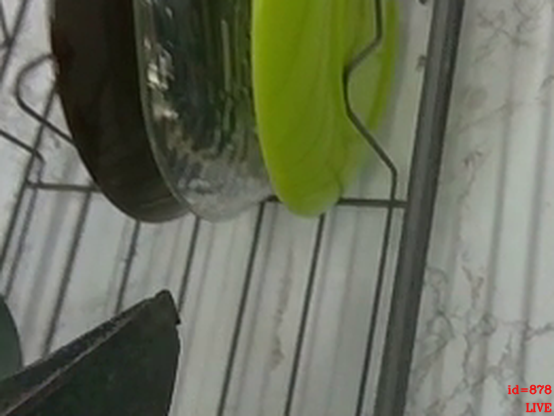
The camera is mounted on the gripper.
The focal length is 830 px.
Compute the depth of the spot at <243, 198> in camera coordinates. About 32.1 cm
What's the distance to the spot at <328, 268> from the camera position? About 37.2 cm
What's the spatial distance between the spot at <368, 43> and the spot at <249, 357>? About 15.0 cm
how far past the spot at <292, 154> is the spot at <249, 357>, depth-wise About 9.2 cm
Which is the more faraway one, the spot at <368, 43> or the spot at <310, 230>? The spot at <310, 230>
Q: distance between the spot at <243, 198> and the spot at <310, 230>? About 6.9 cm
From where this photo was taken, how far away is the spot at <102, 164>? About 29.3 cm
